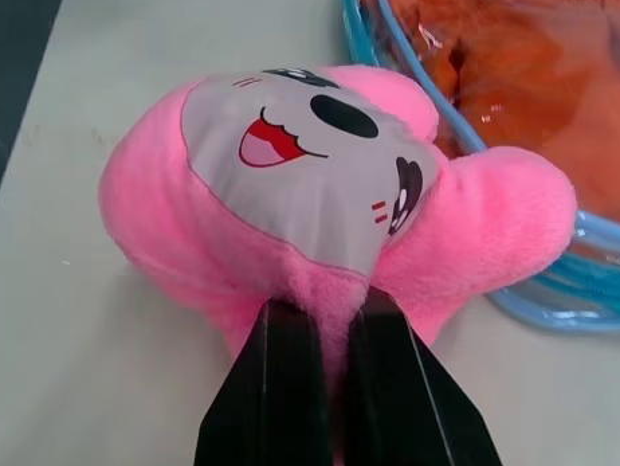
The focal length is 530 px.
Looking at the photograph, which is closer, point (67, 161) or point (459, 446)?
point (459, 446)

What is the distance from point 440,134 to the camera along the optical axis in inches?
6.94

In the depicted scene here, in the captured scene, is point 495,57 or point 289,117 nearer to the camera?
point 289,117

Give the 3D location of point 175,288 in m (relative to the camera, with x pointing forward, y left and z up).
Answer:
(0.113, 0.029, -0.012)

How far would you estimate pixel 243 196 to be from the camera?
9.2cm

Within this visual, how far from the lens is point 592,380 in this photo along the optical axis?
14.7 cm

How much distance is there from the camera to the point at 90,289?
17.1 centimetres

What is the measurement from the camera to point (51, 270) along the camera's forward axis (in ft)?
0.576

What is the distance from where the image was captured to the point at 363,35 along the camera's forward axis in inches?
8.94

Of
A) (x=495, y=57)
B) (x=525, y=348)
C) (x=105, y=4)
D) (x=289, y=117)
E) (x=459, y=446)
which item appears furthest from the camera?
(x=105, y=4)

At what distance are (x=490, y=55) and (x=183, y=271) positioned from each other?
0.156 metres

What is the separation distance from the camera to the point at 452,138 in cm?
17.0

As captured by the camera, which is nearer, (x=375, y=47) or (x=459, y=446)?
(x=459, y=446)

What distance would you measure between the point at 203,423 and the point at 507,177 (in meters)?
0.080

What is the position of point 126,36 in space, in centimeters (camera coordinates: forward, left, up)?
(27.5, 9.5, 10.1)

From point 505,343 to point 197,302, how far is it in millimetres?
93

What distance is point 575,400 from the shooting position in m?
0.143

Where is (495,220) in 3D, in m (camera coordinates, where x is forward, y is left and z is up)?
(0.107, -0.037, 0.002)

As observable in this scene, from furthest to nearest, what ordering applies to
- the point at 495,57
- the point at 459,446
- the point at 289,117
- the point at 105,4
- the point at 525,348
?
the point at 105,4, the point at 495,57, the point at 525,348, the point at 289,117, the point at 459,446

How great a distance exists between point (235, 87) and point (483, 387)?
103 millimetres

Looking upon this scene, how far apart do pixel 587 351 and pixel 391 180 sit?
3.80 inches

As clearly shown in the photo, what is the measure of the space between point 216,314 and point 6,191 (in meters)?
0.131

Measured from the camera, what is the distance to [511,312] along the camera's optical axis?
0.529 feet
